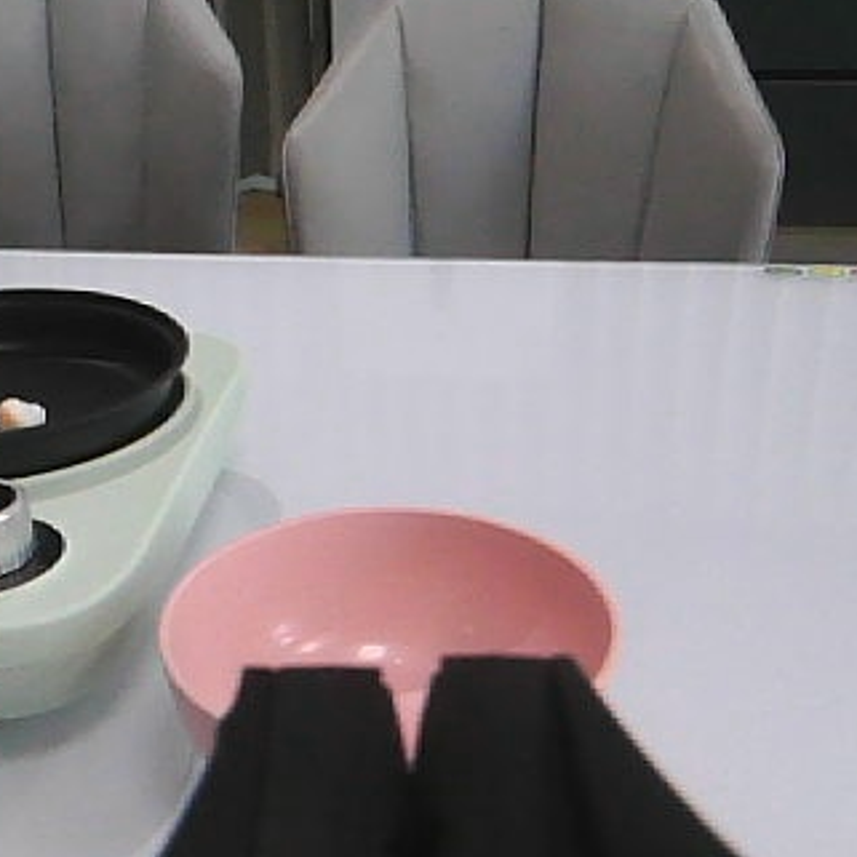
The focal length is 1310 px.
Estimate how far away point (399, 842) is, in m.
0.088
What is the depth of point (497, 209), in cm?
134.5
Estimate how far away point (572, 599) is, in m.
0.390
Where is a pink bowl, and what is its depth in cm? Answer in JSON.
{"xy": [391, 591], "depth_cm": 41.7}
